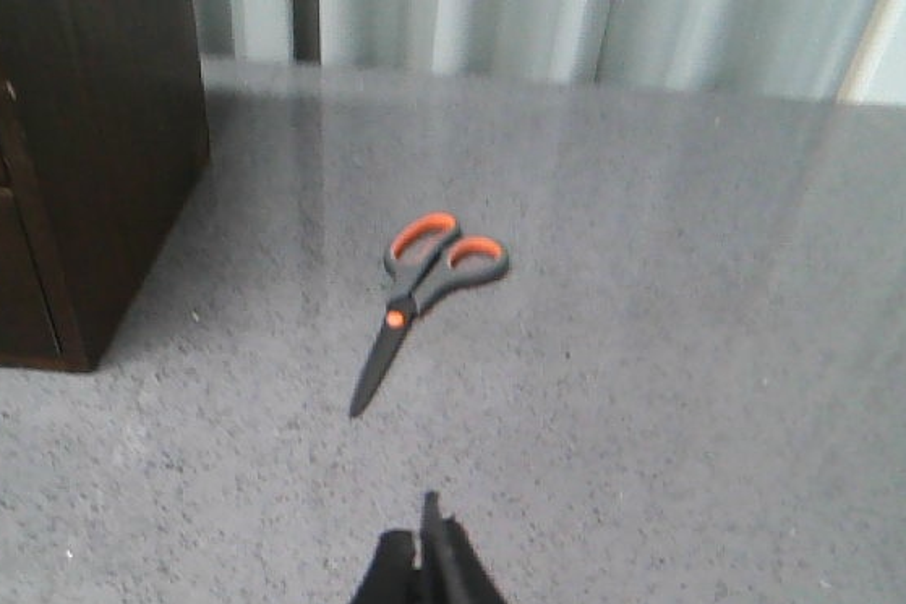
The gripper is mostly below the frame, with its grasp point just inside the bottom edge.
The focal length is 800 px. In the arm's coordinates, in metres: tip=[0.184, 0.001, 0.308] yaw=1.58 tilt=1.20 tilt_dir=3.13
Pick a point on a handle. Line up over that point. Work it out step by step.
Handle: pixel (475, 259)
Where the gripper would land: below the image
Offset right in the image ≈ 0.045 m
Offset up in the image ≈ 0.379 m
Image right, in the arm's axes = (cos(yaw), sin(yaw)) = (cos(1.58), sin(1.58)) = (-0.009, 1.000)
Image up, in the arm's axes = (-sin(yaw), cos(yaw)) = (-1.000, -0.009)
Move = offset right × image right + offset up × image up = 0.045 × (-0.009, 1.000) + 0.379 × (-1.000, -0.009) = (-0.379, 0.042) m
Target = tip + move = (0.184, 0.001) + (-0.379, 0.042) = (-0.195, 0.043) m
Distance to move = √((-0.379)² + 0.042²) = 0.381 m
Lined up to begin with (within 0.02 m)? 0.381 ≥ 0.02, so no
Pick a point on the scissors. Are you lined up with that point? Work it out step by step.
Scissors: pixel (433, 259)
Where the gripper would land: below the image
Offset right in the image ≈ 0.017 m
Offset up in the image ≈ 0.369 m
Image right, in the arm's axes = (cos(yaw), sin(yaw)) = (cos(1.58), sin(1.58)) = (-0.009, 1.000)
Image up, in the arm's axes = (-sin(yaw), cos(yaw)) = (-1.000, -0.009)
Move = offset right × image right + offset up × image up = 0.017 × (-0.009, 1.000) + 0.369 × (-1.000, -0.009) = (-0.369, 0.014) m
Target = tip + move = (0.184, 0.001) + (-0.369, 0.014) = (-0.185, 0.015) m
Distance to move = √((-0.369)² + 0.014²) = 0.369 m
Lined up (within 0.02 m)? 0.369 ≥ 0.02, so no
